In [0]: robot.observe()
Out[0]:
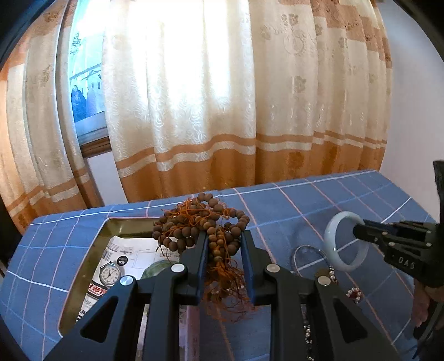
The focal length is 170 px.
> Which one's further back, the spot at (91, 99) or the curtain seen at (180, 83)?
the spot at (91, 99)
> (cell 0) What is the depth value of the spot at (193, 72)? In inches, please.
17.7 inches
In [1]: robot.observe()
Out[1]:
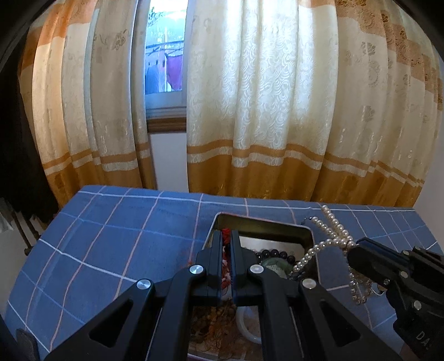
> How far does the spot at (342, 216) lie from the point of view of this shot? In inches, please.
12.5 inches
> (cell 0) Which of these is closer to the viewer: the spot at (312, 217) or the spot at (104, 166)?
the spot at (312, 217)
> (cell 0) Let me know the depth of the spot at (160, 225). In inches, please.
5.4 inches
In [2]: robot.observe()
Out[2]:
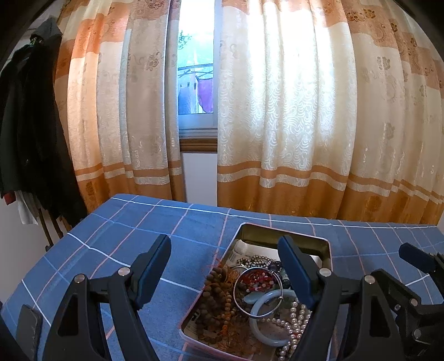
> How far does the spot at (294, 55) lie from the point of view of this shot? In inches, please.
16.7 inches
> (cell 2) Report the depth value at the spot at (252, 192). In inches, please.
28.6 inches
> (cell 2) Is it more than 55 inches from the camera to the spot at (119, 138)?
nope
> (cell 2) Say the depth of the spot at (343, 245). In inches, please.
10.2 inches
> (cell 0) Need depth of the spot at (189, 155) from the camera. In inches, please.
24.0 inches
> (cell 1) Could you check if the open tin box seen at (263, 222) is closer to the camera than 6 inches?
nope
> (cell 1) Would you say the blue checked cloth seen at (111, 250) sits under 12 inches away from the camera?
yep
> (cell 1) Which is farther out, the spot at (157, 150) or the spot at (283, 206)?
the spot at (157, 150)
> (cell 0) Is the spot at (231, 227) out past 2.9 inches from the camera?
yep
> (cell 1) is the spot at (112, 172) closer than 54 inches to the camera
yep
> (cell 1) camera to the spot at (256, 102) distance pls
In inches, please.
20.1 inches
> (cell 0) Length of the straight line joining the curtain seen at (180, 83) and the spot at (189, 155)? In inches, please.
10.4 inches
